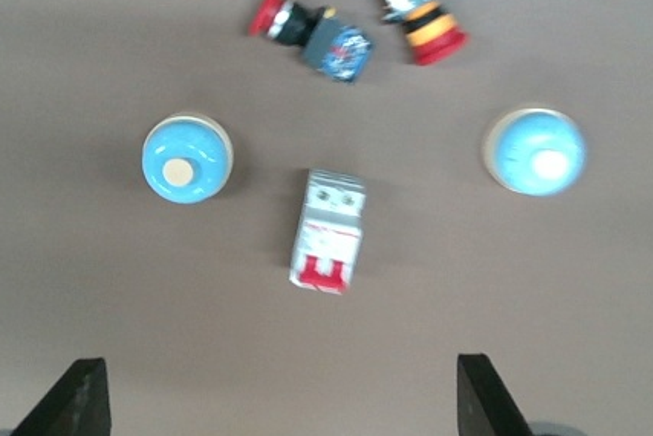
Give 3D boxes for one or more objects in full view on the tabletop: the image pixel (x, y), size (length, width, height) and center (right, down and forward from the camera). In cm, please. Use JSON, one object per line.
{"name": "blue plastic object", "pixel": [187, 158], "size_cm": [5.7, 5.4, 4.3], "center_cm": [-9.4, -4.3, 40.9]}
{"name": "blue plastic object", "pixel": [531, 152], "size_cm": [6.2, 5.4, 3.9], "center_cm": [14.4, -4.8, 41.2]}

